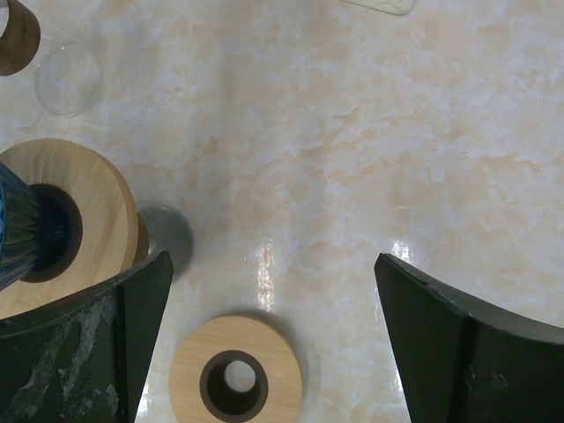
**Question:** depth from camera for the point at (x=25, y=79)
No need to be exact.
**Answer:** 0.39 m.

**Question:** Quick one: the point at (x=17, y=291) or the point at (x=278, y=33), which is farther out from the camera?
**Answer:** The point at (x=278, y=33).

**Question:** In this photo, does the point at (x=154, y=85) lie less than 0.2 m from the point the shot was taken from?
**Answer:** No.

